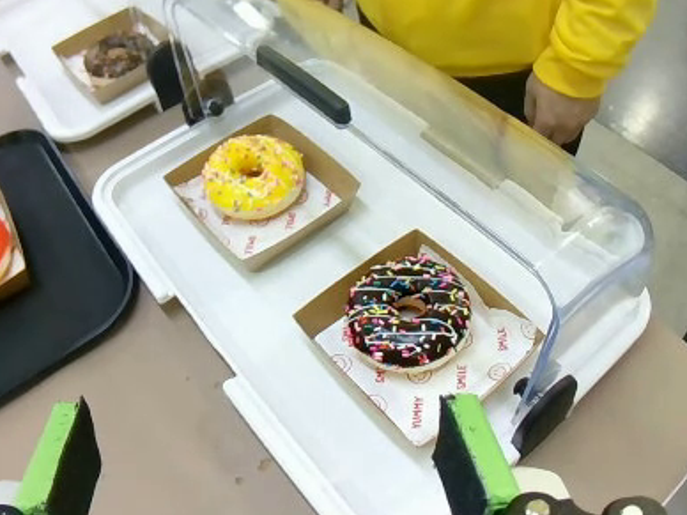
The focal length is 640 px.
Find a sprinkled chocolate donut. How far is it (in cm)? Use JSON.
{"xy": [409, 307], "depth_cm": 46.2}
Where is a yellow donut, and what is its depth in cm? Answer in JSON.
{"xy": [254, 174], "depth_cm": 59.5}
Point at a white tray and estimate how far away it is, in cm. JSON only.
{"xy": [370, 484], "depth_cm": 41.6}
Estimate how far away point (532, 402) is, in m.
0.387
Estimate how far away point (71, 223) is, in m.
0.620
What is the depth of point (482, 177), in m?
0.371
